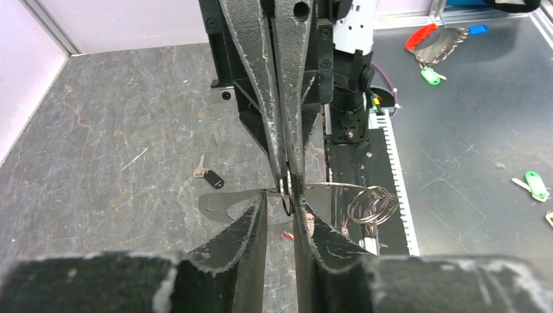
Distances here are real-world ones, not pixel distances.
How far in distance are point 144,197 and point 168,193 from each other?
0.155 feet

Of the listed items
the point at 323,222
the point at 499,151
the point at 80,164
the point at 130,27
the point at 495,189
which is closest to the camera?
the point at 323,222

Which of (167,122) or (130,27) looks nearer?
(167,122)

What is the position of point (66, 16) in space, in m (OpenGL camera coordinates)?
(-0.563, 0.375, -0.805)

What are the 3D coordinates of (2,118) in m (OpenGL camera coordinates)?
(-0.630, 0.088, -0.690)

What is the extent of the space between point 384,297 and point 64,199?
69.9 centimetres

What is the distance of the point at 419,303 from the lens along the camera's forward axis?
0.030 metres

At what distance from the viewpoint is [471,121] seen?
559 mm

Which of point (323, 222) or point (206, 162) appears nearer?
point (323, 222)

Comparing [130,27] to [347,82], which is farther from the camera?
[130,27]

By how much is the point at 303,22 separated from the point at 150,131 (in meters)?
0.592

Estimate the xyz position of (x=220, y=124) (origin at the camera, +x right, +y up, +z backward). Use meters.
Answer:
(-0.120, 0.067, -0.637)

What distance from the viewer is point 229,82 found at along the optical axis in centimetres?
19.3

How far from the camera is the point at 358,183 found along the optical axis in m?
0.519

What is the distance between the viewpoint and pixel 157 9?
0.779m

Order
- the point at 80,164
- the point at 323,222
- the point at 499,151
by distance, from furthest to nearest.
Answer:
the point at 80,164
the point at 499,151
the point at 323,222

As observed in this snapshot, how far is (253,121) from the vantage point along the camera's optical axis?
0.570ft

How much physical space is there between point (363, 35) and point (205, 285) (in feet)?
1.606

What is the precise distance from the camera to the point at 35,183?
0.613 metres

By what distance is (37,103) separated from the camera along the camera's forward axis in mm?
754

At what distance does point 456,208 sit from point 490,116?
0.728ft

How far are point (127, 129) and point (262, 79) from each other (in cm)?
62.5

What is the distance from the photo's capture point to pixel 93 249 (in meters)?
0.515
